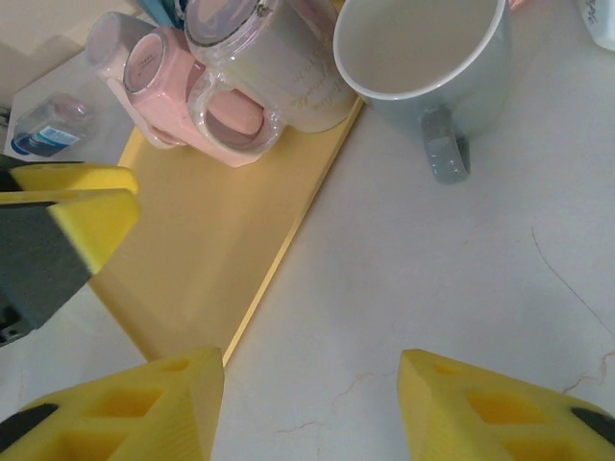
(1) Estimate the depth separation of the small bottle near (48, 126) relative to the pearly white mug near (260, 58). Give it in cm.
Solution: 25.8
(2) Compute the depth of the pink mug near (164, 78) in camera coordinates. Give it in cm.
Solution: 25.7
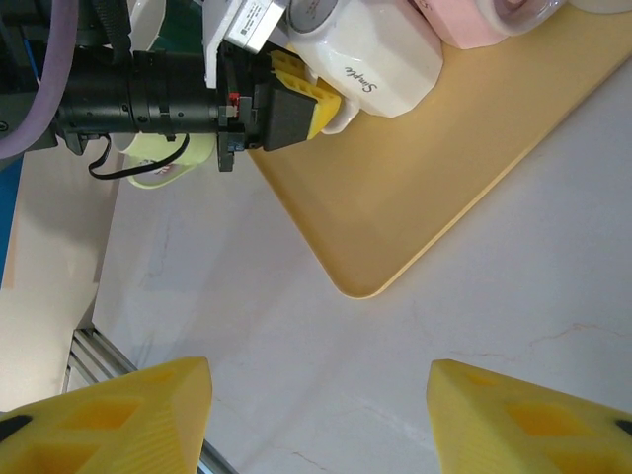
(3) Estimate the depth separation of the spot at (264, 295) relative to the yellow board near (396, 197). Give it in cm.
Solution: 9.4
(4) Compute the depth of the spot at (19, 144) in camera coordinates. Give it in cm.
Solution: 21.4
